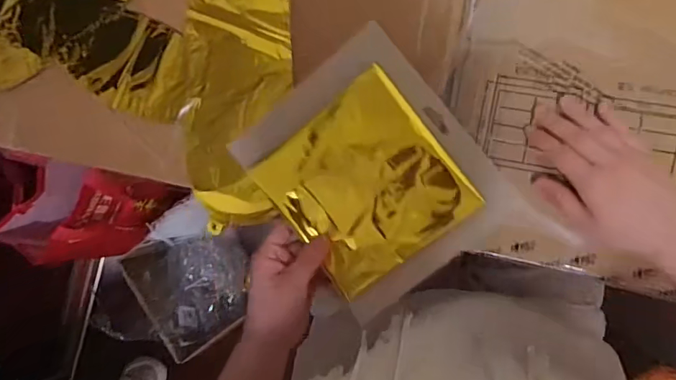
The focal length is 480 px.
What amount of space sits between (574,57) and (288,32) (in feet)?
0.863

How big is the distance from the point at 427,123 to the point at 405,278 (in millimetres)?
132

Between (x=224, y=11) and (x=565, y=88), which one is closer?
(x=565, y=88)

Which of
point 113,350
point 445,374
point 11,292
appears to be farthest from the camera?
point 113,350

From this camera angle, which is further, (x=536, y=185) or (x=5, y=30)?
(x=5, y=30)

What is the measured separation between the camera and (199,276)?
3.433 ft

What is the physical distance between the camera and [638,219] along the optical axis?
37.8 cm

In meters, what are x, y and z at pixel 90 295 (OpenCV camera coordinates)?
(-0.744, 0.318, 1.433)

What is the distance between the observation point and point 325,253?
1.355 ft

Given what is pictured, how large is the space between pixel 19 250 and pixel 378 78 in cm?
83.1

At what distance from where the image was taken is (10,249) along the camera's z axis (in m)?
0.871

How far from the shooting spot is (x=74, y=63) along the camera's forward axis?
1.684 ft

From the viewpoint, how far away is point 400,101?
38.7cm

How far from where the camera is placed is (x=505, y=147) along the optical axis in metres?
0.433

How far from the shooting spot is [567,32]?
42.4 centimetres

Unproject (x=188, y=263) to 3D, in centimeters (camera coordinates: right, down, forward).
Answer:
(-32.6, 15.9, 103.5)

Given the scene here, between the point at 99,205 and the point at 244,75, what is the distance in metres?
0.710

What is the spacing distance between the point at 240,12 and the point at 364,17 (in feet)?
0.398

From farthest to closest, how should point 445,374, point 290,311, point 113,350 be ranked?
1. point 113,350
2. point 290,311
3. point 445,374

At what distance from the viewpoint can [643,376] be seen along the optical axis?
30.09 inches

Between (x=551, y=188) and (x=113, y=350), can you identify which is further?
(x=113, y=350)

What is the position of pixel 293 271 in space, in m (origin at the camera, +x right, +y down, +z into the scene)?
(-0.038, 0.069, 0.403)

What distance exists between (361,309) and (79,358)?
54.53 inches
